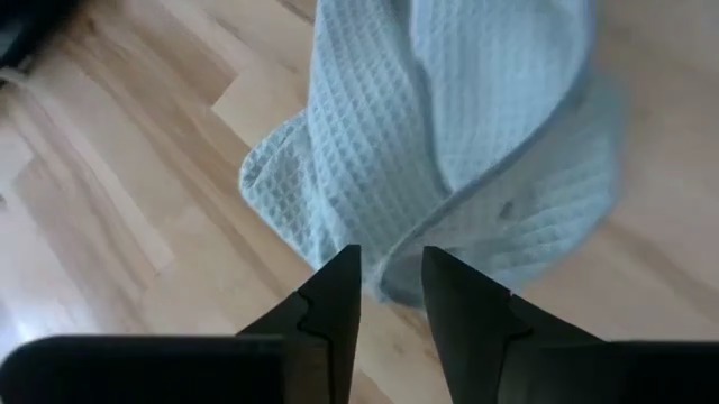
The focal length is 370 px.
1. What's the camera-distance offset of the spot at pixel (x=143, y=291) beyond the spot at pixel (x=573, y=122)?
Seen from the camera, the spot at pixel (x=143, y=291) lies further off than the spot at pixel (x=573, y=122) by about 6.7 centimetres.
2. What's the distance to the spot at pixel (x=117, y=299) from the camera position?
The estimated depth of the spot at pixel (x=117, y=299) from the camera is 24.5 centimetres.
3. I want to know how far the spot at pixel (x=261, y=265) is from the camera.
The depth of the spot at pixel (x=261, y=265) is 22.0 centimetres.
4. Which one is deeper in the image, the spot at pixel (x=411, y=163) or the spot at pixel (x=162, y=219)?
Of the spot at pixel (x=162, y=219) and the spot at pixel (x=411, y=163), the camera is farther from the spot at pixel (x=162, y=219).
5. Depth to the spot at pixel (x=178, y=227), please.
The spot at pixel (x=178, y=227) appears at a camera distance of 24.2 centimetres.
